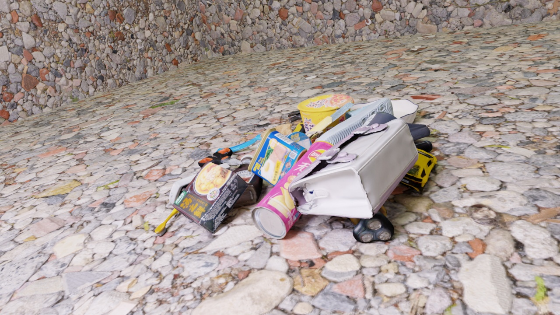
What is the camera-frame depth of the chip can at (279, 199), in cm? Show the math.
Edges: (331, 144), (262, 231)
Actual size parallel to the image plane ~ 20.0 cm
Apparent size = sqrt((331 - 262)**2 + (231 - 144)**2) = 111 px
Focal length ~ 400 px
Depth = focal length * actual size / apparent size = 400 * 20.0 / 111 = 72.1 cm
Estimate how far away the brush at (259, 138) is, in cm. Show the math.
Edges: (230, 148), (300, 125)
Actual size parallel to the image plane ~ 19.5 cm
Apparent size = sqrt((300 - 230)**2 + (148 - 125)**2) = 74 px
Depth = focal length * actual size / apparent size = 400 * 19.5 / 74 = 105.4 cm
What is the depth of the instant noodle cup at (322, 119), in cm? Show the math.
Edges: (301, 119), (353, 102)
Actual size parallel to the image plane ~ 13.9 cm
Apparent size = sqrt((353 - 301)**2 + (119 - 102)**2) = 55 px
Depth = focal length * actual size / apparent size = 400 * 13.9 / 55 = 101.1 cm
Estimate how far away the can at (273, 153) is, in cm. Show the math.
Edges: (288, 137), (262, 178)
Actual size parallel to the image plane ~ 9.9 cm
Apparent size = sqrt((288 - 262)**2 + (178 - 137)**2) = 49 px
Depth = focal length * actual size / apparent size = 400 * 9.9 / 49 = 80.8 cm
